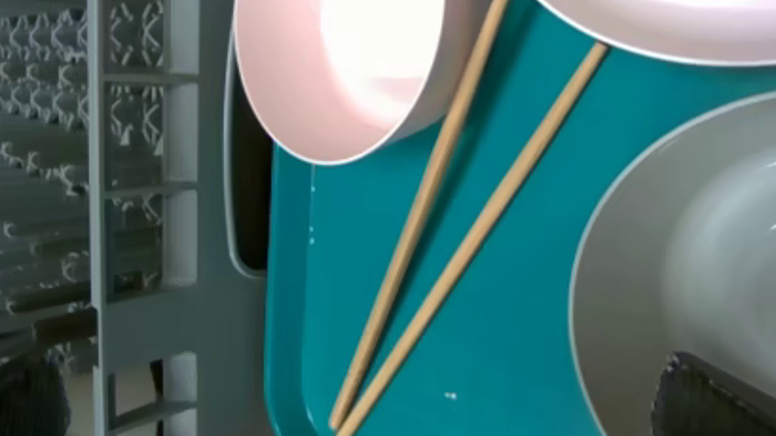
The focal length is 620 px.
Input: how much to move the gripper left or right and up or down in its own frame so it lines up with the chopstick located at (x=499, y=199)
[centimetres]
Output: Shift 5.4cm right and 4.1cm down.
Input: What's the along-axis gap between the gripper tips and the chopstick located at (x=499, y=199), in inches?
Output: About 5.4in.
